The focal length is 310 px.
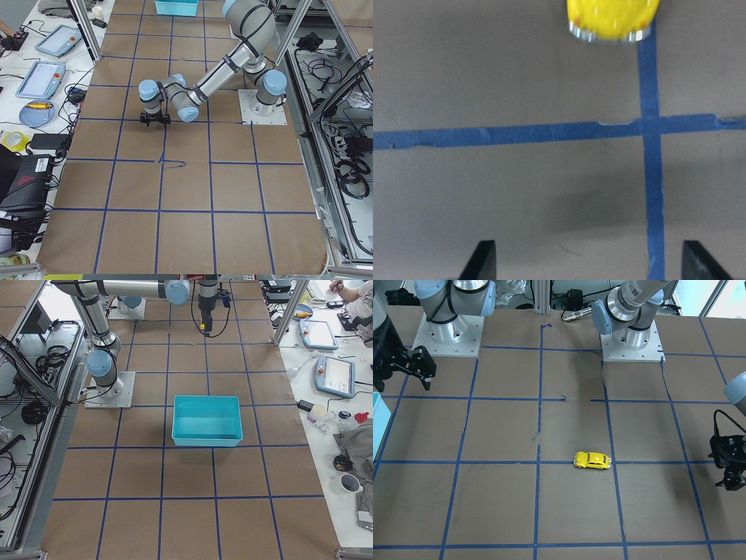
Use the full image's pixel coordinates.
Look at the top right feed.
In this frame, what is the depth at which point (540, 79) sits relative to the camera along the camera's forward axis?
0.169 metres

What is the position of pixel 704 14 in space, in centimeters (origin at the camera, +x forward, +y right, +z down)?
(16.8, 8.0, -7.0)

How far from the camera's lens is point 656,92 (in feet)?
0.562

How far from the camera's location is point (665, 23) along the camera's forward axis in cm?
16.8

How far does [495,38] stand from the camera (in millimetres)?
167

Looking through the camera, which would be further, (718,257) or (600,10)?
(718,257)

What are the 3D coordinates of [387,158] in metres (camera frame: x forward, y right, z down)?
(0.173, -0.096, 0.010)

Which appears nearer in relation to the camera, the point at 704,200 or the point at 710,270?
the point at 710,270

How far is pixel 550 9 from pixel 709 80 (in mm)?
98

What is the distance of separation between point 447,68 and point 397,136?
47 mm

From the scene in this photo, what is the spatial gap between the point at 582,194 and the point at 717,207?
8.0 cm

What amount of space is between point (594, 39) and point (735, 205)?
0.417ft

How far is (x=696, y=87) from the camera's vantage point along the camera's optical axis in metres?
0.172

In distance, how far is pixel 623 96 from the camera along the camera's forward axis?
0.562ft

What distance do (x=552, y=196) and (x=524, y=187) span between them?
0.056 ft

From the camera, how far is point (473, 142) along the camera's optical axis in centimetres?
17.2

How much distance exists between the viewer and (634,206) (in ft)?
0.584

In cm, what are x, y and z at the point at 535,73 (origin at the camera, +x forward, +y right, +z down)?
(16.9, -1.3, -3.6)

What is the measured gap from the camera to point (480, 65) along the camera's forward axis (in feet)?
0.552

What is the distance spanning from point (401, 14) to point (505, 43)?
0.057 m
